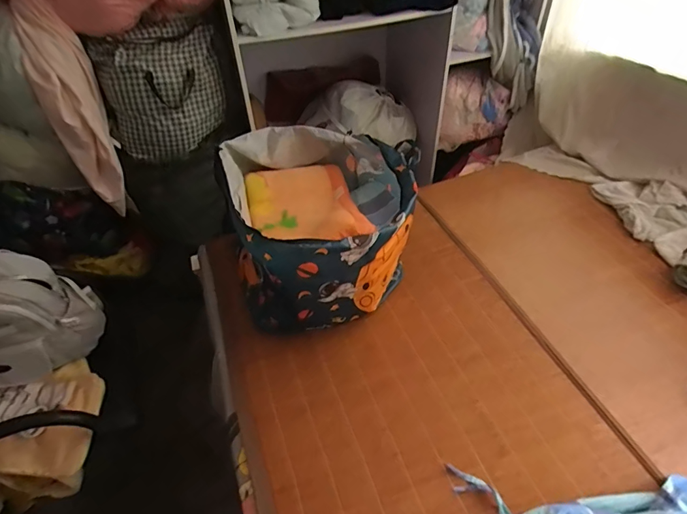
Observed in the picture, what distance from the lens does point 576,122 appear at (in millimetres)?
1475

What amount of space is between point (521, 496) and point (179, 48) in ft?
4.818

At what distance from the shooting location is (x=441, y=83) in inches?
62.70

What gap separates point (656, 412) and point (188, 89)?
4.926ft

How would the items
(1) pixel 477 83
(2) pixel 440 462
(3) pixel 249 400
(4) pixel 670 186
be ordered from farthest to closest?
1. (1) pixel 477 83
2. (4) pixel 670 186
3. (3) pixel 249 400
4. (2) pixel 440 462

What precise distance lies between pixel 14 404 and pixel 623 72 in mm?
1966

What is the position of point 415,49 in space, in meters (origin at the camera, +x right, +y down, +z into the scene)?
(0.281, -0.816, 1.636)

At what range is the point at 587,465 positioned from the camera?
808mm

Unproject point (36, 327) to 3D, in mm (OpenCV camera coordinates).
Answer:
(-732, 168, 995)

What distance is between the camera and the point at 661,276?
1.090 meters

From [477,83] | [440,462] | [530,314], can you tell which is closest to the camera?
[440,462]

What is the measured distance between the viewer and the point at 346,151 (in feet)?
3.844

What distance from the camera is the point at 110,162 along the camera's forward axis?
1.296m

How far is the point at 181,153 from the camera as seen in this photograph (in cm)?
146.6

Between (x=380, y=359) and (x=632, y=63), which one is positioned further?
(x=632, y=63)

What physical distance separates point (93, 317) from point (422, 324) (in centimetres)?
87.9

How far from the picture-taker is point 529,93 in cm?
163.9

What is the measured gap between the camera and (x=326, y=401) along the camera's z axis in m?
0.920

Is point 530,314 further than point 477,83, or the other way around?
point 477,83

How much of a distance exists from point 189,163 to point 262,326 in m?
0.775

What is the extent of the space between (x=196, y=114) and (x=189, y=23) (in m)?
0.272

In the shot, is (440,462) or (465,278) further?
(465,278)

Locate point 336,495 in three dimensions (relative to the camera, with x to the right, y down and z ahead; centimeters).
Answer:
(-1.3, 45.7, 79.8)
